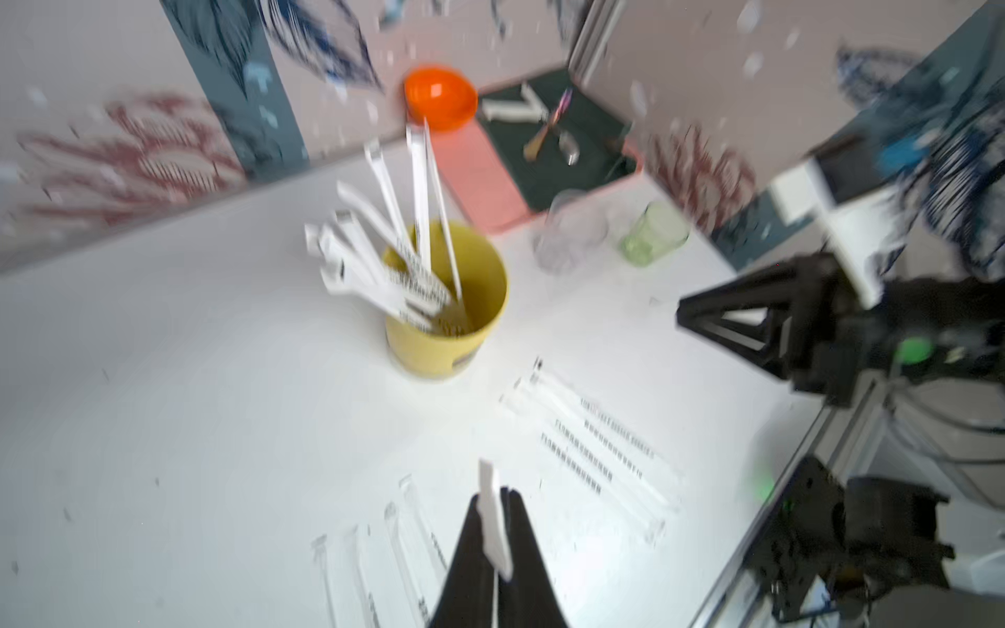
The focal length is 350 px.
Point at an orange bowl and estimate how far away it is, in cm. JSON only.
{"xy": [441, 97], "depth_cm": 58.0}
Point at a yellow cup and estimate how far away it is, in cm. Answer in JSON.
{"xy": [431, 356], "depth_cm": 32.7}
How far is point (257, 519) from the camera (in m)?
0.34
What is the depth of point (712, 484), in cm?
46.1
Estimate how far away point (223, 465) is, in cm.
34.8
